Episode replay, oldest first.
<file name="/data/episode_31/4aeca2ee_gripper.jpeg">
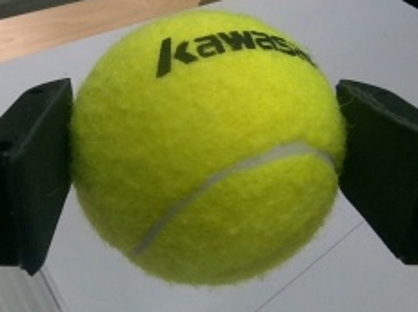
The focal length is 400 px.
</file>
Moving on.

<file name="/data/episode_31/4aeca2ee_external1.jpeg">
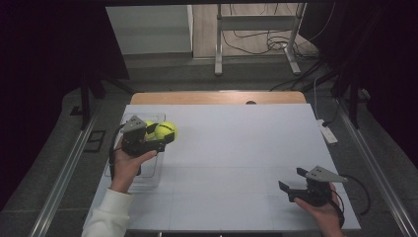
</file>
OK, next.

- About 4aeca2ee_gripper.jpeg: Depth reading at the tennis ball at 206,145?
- The tennis ball at 206,145 sits about 6.6 centimeters away.
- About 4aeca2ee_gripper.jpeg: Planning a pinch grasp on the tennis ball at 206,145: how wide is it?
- Something like 5.6 centimeters.
